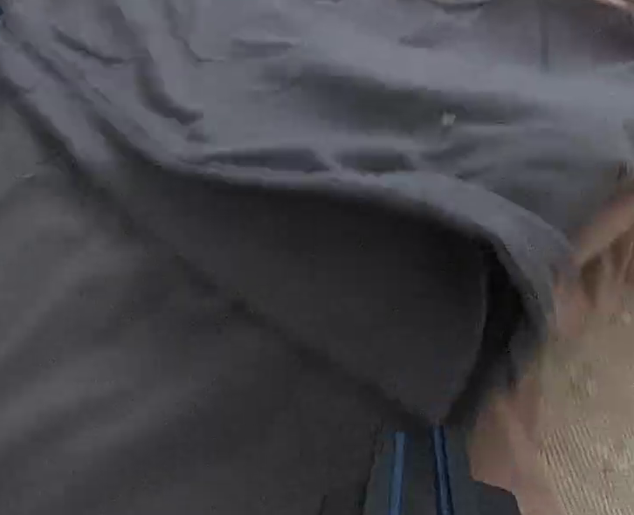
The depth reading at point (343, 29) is 301 millimeters.
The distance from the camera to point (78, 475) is 159 millimeters.
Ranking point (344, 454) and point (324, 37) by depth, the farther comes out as point (324, 37).
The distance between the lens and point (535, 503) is 165 millimeters.
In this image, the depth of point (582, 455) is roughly 186 millimeters.
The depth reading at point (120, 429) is 169 millimeters.
